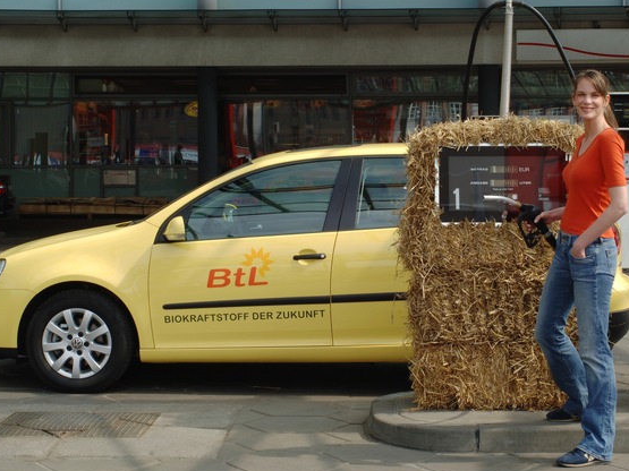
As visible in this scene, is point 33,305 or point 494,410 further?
point 33,305

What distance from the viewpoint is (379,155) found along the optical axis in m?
7.19

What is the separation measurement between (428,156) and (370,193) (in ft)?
3.59

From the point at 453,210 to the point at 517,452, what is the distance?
1336 millimetres

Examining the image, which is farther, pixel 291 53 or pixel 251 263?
pixel 291 53

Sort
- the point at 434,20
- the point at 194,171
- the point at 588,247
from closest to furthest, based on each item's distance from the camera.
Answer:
the point at 588,247, the point at 434,20, the point at 194,171

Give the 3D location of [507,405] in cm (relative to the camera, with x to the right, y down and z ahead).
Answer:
(103, 91, 599)

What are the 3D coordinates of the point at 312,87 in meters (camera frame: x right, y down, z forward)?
(-0.04, -2.87, 21.71)

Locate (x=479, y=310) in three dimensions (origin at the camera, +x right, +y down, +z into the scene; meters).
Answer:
(0.89, 0.40, 6.01)

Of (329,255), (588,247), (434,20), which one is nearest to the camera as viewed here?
(588,247)

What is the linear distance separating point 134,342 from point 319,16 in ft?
42.0

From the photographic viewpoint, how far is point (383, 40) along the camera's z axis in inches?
768

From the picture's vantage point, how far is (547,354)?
5.49 metres

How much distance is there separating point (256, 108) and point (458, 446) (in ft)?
55.0

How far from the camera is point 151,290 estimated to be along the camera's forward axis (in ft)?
23.0

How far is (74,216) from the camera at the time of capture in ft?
73.2

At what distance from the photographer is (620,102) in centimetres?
1333

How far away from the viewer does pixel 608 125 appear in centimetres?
518

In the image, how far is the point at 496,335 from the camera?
601 cm

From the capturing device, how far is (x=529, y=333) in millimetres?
6019

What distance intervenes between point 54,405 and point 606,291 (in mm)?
3420

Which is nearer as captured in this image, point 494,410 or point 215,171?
point 494,410

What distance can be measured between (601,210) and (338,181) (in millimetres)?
2390
